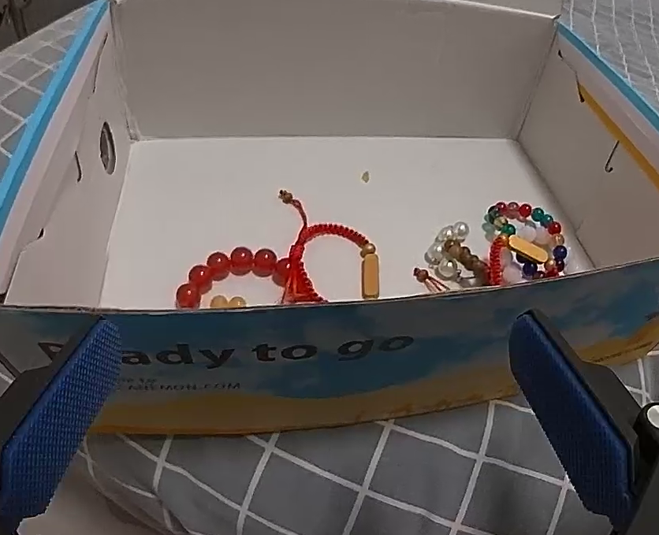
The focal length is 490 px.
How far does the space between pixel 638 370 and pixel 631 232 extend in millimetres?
90

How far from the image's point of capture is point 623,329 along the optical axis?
21.2 centimetres

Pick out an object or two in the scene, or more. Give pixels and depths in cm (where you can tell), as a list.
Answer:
- red bead bracelet (228, 265)
- red cord bracelet (325, 243)
- grey checked bed (396, 507): 21.1 cm

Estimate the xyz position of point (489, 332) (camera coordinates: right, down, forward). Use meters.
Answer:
(0.058, 0.025, 0.170)

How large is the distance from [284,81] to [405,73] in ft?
0.296

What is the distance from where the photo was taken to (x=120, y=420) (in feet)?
0.662

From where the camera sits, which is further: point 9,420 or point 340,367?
point 340,367

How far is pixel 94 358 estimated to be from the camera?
97 mm

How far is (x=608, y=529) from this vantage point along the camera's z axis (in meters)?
0.197

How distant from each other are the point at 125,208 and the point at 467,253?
223 millimetres

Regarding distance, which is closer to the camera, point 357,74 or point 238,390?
point 238,390

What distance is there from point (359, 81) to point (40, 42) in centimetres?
37.6

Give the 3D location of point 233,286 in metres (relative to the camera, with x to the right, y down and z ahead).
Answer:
(-0.054, 0.011, 0.273)

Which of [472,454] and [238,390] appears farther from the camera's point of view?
[472,454]

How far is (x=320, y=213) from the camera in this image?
31.7cm

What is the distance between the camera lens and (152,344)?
14.3cm

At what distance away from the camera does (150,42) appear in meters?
0.282

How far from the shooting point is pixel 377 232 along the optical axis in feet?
1.026
